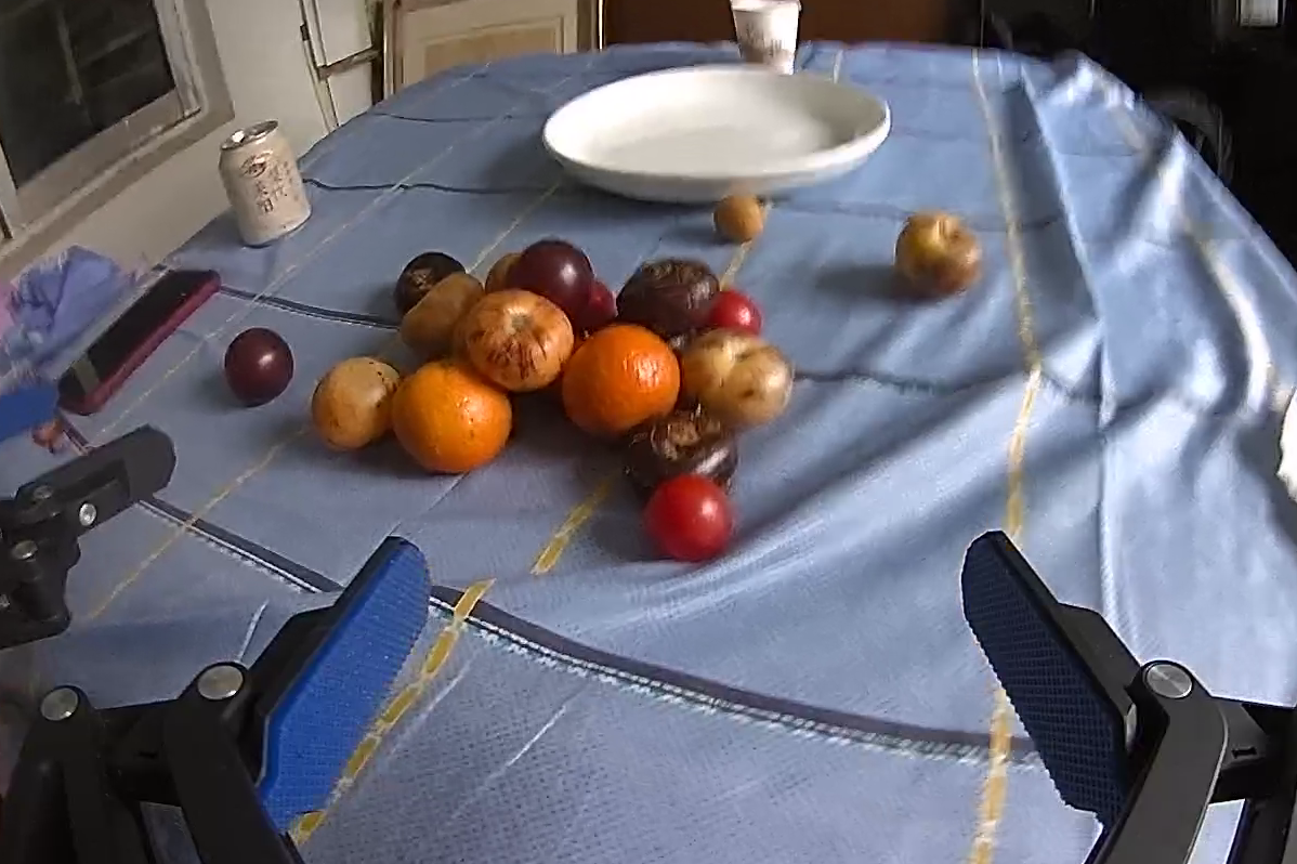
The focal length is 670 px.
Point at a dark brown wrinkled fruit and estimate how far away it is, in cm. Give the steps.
Pixel: (667, 297)
Edge pixels: (629, 278), (708, 310)
Size in the image = √((708 − 629)² + (310 − 278)²) = 85 px
Physical size ≈ 3.6 cm
Depth = focal length × physical size / size in the image = 670 × 3.6 / 85 = 28.4 cm
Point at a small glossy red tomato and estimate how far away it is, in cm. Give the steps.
Pixel: (691, 522)
Edge pixels: (644, 518), (732, 518)
Size in the image = 732 − 644 = 88 px
Physical size ≈ 2.7 cm
Depth = focal length × physical size / size in the image = 670 × 2.7 / 88 = 20.6 cm
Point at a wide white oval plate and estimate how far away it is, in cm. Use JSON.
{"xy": [696, 131], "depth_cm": 52.5}
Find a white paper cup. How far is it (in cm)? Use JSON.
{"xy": [762, 18], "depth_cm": 61.4}
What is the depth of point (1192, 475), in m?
0.212
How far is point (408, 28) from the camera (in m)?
1.507
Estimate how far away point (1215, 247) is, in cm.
33.2
